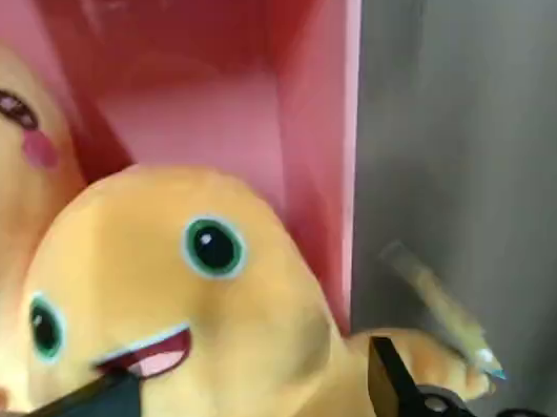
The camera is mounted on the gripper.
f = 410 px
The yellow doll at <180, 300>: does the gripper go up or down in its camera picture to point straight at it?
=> up
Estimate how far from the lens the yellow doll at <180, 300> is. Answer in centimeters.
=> 12.4
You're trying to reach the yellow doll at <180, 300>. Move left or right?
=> left
